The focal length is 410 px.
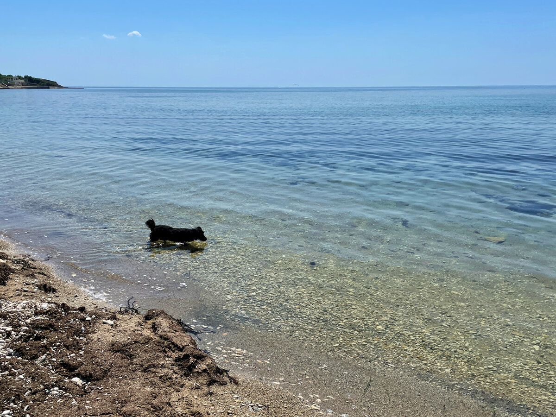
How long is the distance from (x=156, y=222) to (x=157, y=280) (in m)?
3.57

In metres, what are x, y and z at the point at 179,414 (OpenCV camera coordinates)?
(-0.99, 2.06, 4.13)

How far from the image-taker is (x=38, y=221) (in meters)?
11.3

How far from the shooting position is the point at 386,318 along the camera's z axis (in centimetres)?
680

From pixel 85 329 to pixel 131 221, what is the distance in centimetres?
644

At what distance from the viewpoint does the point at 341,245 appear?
9.89m

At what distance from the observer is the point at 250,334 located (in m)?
6.21

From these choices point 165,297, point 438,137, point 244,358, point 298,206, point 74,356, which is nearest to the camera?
point 74,356

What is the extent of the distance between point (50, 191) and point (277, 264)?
989 centimetres

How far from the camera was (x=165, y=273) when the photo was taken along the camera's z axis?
830 centimetres

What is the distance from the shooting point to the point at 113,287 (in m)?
7.54

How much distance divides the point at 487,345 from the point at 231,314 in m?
3.94

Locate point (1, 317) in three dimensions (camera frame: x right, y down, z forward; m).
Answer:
(-3.41, 1.34, 5.11)

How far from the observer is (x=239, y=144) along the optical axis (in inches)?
1056

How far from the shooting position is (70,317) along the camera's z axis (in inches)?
213

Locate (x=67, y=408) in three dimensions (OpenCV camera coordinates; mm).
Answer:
(-1976, 1876, 3889)

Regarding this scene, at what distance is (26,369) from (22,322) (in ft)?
3.26

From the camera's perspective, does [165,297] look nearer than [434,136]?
Yes

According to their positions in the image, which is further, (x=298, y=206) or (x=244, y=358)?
(x=298, y=206)

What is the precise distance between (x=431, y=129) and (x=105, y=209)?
29717 millimetres

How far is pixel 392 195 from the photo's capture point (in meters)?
14.2

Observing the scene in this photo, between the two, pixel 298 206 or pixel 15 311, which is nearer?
pixel 15 311

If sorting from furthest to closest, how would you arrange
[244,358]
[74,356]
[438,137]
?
[438,137], [244,358], [74,356]
